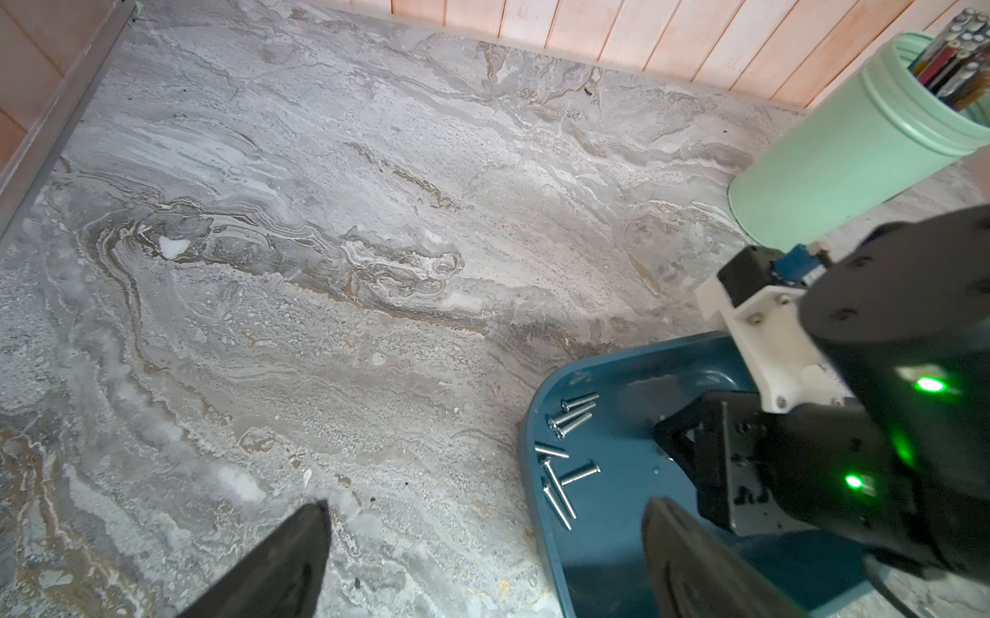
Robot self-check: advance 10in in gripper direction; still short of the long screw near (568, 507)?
no
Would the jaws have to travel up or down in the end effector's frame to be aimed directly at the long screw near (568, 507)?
down
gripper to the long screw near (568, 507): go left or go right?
right
